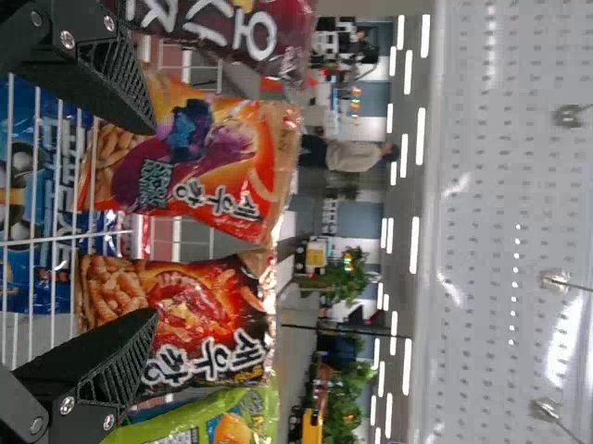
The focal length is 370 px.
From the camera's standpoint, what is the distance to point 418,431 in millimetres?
408

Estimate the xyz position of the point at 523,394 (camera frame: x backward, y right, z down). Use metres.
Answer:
(-0.397, 0.245, 0.193)

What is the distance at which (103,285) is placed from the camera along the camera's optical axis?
353mm

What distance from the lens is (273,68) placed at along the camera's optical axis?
1.356 ft

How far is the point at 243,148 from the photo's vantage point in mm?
387

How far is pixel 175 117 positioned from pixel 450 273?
337mm

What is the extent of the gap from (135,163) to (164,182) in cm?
3.5

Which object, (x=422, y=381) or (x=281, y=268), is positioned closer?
(x=422, y=381)

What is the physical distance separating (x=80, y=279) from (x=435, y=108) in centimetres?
41.0

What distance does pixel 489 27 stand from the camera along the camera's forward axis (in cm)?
38.8

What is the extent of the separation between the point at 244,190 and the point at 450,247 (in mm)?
234

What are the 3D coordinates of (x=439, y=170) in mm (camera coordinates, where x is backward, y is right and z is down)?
(-401, 153, -54)

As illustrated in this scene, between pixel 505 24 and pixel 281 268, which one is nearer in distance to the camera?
pixel 505 24

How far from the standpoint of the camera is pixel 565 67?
1.248ft

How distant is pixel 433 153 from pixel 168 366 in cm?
35.7

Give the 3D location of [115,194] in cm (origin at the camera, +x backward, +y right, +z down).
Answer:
(-37.4, -19.0, -2.6)

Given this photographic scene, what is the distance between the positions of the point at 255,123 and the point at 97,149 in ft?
0.536

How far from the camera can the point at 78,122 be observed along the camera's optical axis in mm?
393

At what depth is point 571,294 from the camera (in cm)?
38.8

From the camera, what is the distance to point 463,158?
0.398m
